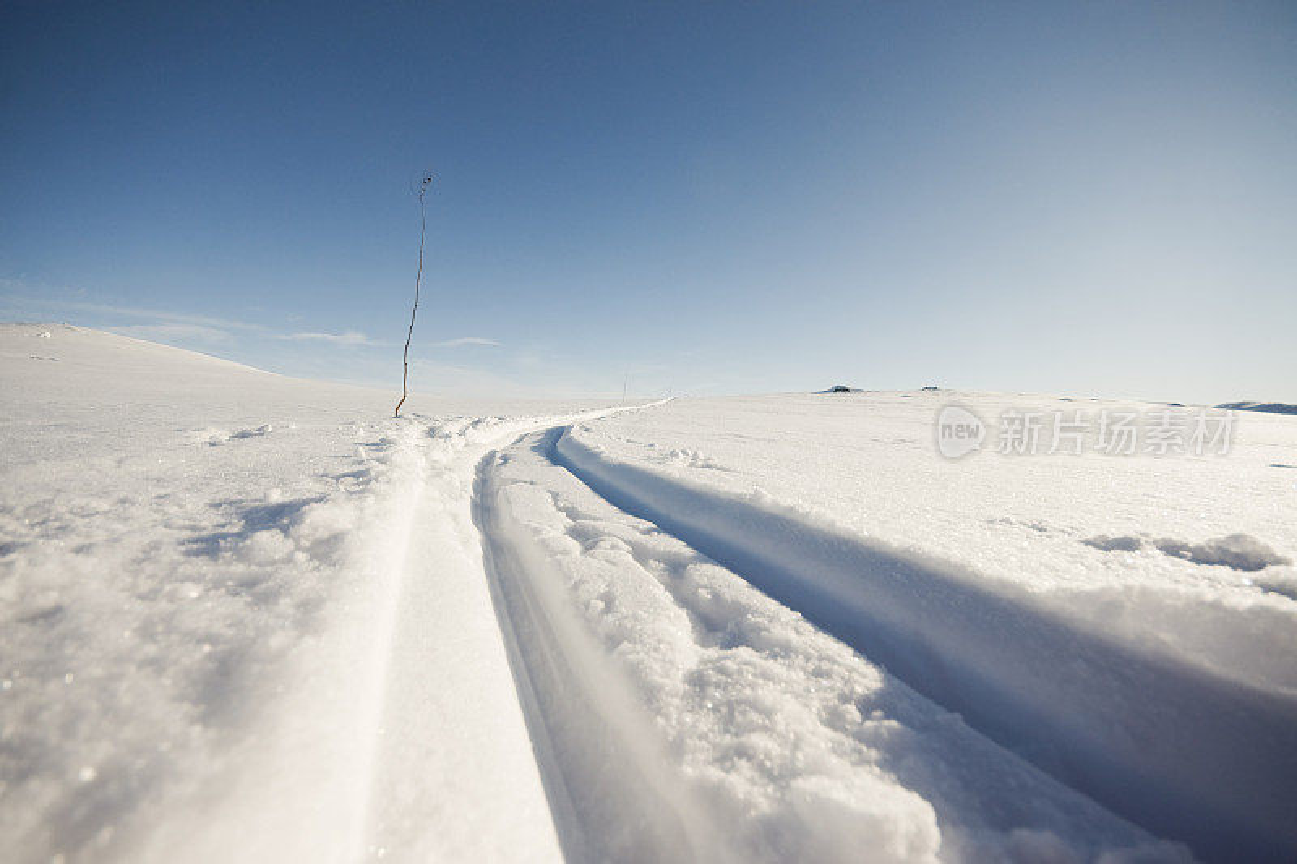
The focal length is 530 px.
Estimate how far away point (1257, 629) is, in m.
0.793
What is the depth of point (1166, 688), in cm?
79.7
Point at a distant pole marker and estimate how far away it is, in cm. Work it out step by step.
Position in the image: (419, 279)
Opposite edges: (399, 415), (428, 172)
Size in pixels = sqrt((428 - 399)**2 + (415 - 172)**2) = 245 px
Physical size ~ 175.0 cm
Depth = focal length * physical size / size in pixels = 530 * 175.0 / 245 = 378.6 cm
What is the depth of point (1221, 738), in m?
0.771
